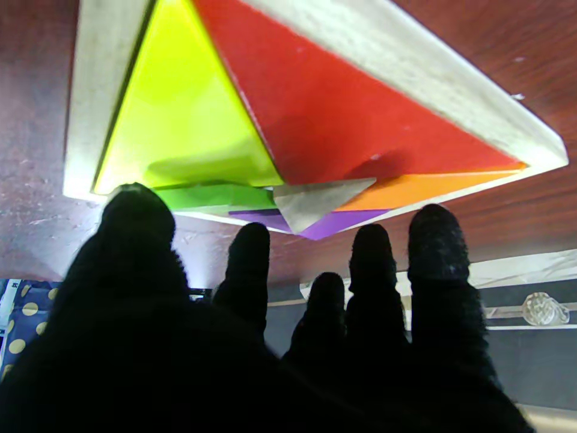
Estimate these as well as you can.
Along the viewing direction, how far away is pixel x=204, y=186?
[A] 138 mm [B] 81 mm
[A] 138 mm
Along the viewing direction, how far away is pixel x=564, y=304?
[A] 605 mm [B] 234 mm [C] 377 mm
[C] 377 mm
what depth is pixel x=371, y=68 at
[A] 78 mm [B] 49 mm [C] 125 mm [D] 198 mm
[A] 78 mm
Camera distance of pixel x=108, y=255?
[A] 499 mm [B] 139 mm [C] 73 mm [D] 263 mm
[C] 73 mm
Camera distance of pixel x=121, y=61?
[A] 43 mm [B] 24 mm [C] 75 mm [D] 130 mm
[C] 75 mm
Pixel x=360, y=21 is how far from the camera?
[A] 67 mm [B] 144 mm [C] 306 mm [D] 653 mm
[A] 67 mm
